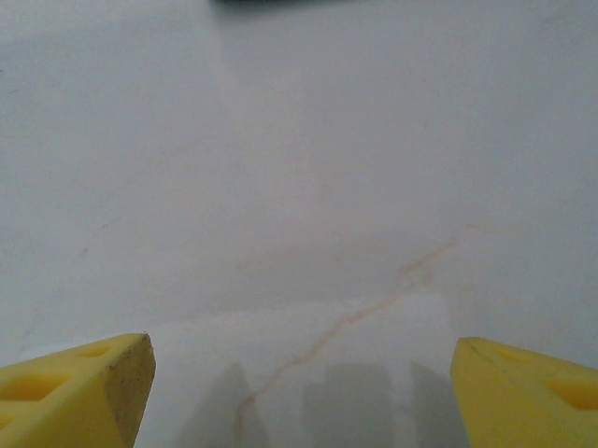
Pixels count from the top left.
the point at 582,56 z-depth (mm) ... 166
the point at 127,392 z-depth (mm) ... 83
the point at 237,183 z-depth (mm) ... 157
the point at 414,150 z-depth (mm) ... 154
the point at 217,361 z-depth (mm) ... 127
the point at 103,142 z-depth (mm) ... 177
